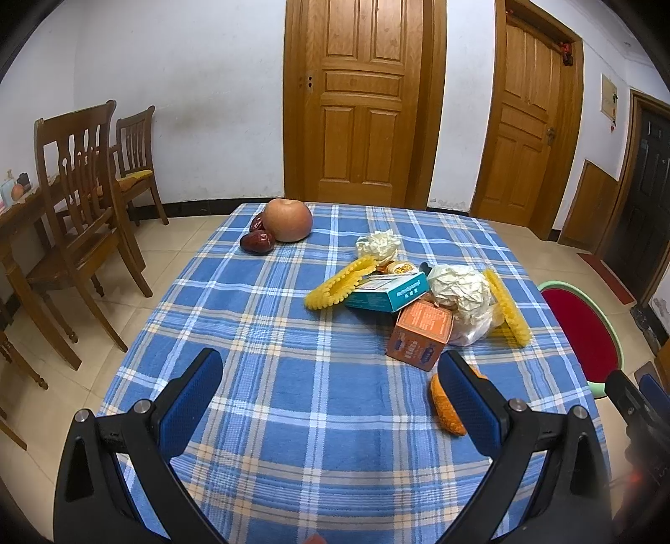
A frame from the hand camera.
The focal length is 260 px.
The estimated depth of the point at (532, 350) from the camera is 22.9 centimeters.
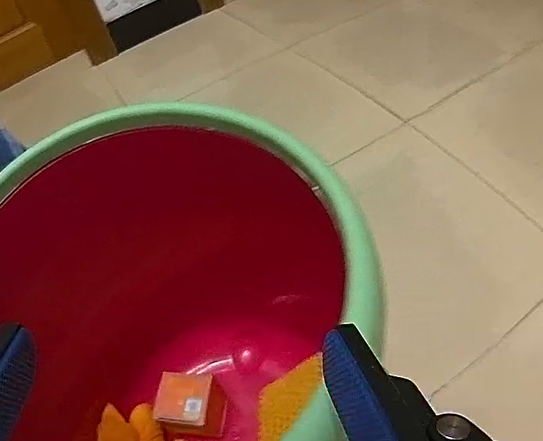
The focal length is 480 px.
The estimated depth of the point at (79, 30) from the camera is 146.6 centimeters.
